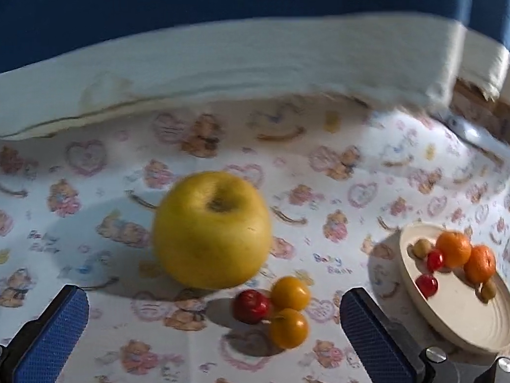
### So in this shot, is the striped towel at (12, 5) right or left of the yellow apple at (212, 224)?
Left

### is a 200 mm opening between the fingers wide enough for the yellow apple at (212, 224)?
Yes

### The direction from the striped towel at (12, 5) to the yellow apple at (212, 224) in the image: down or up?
Down

